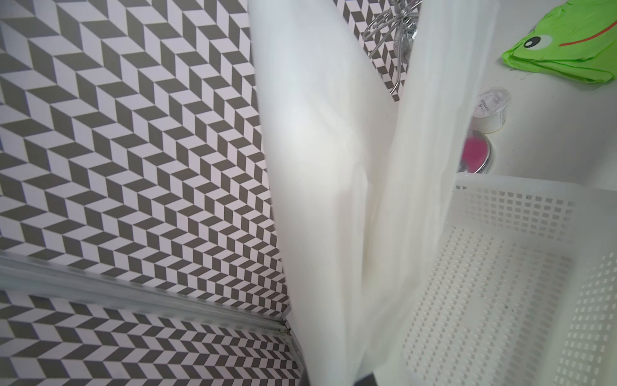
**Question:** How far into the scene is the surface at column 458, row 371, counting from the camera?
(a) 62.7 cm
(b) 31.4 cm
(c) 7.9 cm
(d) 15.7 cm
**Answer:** b

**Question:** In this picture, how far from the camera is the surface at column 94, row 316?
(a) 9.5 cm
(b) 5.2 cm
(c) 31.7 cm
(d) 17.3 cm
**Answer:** c

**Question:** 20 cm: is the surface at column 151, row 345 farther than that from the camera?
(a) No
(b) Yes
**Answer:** b

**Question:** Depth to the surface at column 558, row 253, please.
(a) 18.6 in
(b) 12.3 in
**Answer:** b

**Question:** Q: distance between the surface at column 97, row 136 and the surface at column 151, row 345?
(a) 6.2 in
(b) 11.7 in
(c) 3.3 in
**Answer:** b

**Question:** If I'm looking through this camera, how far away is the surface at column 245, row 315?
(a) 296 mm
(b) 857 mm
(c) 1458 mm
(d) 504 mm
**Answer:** d

